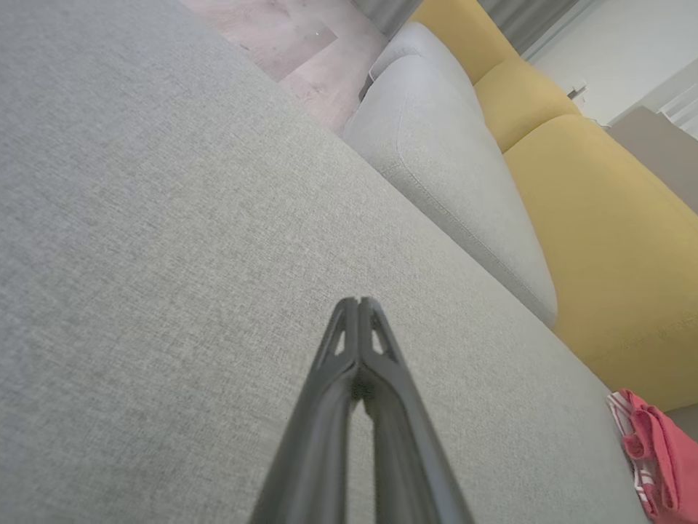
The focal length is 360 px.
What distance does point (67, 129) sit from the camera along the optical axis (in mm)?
172

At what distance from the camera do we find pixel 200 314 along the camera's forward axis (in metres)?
0.162

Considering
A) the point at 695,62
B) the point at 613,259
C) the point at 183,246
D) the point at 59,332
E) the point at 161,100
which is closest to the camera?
the point at 59,332

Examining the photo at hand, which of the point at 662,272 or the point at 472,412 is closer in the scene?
the point at 472,412

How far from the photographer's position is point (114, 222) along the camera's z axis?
0.527ft

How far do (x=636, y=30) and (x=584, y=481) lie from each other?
2.641 m

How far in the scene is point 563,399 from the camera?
0.373 metres

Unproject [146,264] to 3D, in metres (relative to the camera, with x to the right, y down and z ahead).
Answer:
(-0.090, 0.001, 0.159)

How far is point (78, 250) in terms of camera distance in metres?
0.144

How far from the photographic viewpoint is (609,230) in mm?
880

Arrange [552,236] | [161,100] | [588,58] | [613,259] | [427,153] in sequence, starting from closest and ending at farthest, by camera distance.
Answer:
[161,100] → [427,153] → [613,259] → [552,236] → [588,58]

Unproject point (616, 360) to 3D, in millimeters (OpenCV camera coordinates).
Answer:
(562, 207, 711)

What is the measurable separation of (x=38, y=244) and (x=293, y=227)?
131 millimetres

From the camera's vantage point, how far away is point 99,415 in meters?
0.121

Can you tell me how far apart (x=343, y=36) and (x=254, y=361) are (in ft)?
8.242

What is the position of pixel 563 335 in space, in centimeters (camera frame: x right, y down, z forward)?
(49.4, 16.8, 79.1)

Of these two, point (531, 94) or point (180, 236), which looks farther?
point (531, 94)

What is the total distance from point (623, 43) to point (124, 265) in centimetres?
275.8

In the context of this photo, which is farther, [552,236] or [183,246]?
[552,236]

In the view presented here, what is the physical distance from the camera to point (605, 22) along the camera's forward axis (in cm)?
230.8

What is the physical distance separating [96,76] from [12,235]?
0.121 metres

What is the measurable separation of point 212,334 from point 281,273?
57mm

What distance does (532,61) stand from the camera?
290.1 centimetres
